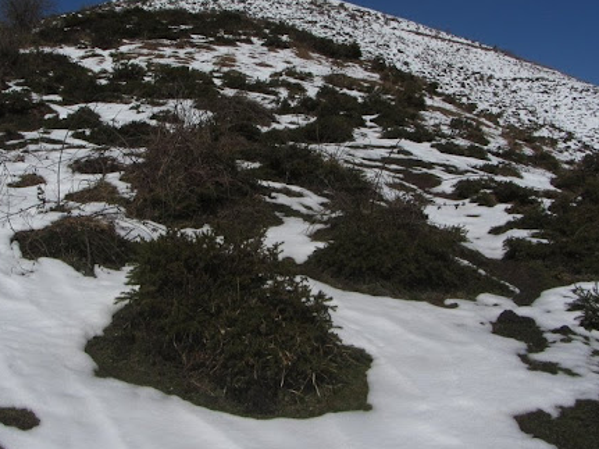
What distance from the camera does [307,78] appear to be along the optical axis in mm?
15503

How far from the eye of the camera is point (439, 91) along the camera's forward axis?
1918cm

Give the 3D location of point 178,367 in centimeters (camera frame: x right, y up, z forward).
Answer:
(-80, -94, 377)

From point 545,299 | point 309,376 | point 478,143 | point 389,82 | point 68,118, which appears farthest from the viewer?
point 389,82

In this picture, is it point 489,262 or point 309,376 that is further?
point 489,262

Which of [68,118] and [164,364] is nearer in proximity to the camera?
[164,364]

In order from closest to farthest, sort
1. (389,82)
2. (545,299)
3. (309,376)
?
(309,376), (545,299), (389,82)

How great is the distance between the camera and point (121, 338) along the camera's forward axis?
402cm

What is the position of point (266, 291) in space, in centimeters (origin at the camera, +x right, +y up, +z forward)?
(-24, -47, 406)

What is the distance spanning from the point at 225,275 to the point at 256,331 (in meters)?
0.57

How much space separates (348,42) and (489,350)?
71.1 feet

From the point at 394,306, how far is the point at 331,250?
0.87m

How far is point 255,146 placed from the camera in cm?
875

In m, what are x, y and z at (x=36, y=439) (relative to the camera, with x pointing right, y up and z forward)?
(-1.37, -1.12, 2.94)

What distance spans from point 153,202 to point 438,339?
3379 mm

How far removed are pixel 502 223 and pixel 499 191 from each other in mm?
1099

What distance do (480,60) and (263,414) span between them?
1112 inches

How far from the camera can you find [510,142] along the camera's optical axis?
14.0m

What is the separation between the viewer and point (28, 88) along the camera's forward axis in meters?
11.1

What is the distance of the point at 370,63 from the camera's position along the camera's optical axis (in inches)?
823

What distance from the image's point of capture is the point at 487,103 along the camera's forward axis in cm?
1901

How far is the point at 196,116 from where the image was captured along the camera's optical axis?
9046 millimetres
